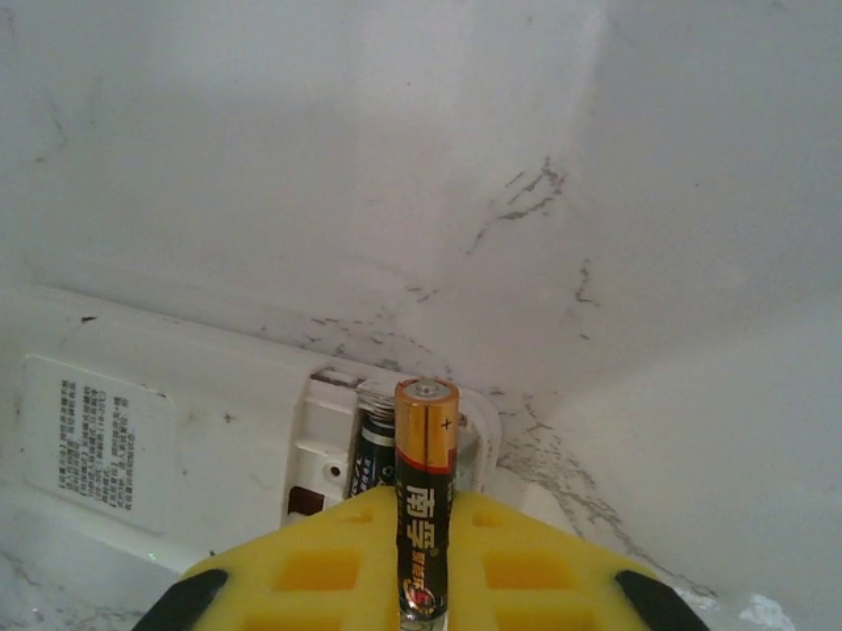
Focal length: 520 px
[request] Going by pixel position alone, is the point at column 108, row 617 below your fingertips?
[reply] Yes.
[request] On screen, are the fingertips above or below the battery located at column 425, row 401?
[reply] Below.
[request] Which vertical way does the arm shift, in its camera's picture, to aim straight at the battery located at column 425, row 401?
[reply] Up.
